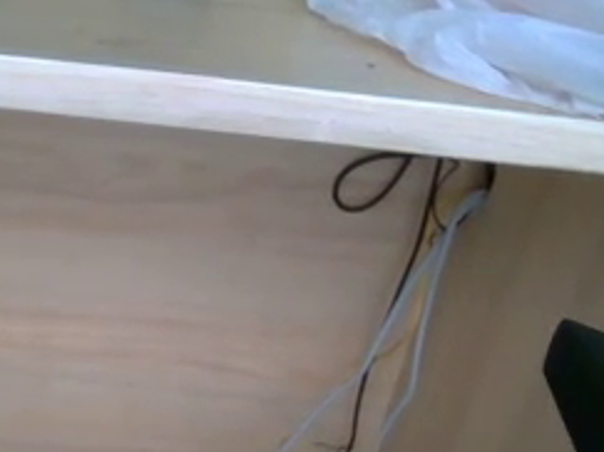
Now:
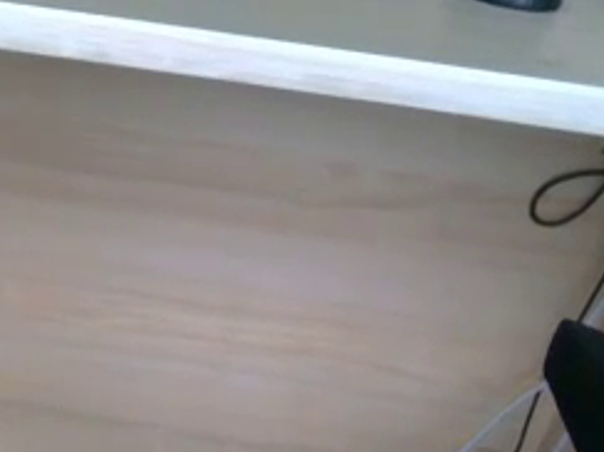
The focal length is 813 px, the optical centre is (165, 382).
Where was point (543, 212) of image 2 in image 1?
[346, 197]
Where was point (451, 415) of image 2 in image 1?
[283, 410]
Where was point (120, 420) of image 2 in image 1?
out of view
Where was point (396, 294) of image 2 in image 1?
[209, 289]
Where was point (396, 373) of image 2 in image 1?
[221, 371]
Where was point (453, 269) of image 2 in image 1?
[263, 261]
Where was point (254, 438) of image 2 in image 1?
[87, 444]
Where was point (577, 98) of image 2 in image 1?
[123, 81]
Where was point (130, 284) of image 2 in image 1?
out of view
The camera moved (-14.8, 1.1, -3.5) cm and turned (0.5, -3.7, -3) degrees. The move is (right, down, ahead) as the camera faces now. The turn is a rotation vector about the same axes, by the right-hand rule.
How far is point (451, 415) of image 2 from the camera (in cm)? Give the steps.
In image 1: (283, 410)
Lens distortion: small
With the camera's turn undone = (283, 410) rotated by (-0.5, 3.7, 3) degrees = (335, 425)
Parallax in x = 335 − 451 = -116 px
Pixels from centre = 335 − 165 = 170 px
Depth = (focal length × move right − pixels from centre × move ahead) ÷ parallax = (813 × (-14.8) − 170 × (-3.5)) ÷ (-116) = (-12032.4 − (-595)) ÷ (-116) = -11437.4 ÷ (-116) = 98.6 cm
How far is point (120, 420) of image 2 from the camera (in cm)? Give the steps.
In image 1: out of view, so can't triangulate
Estimated depth ≈ 104.1 cm
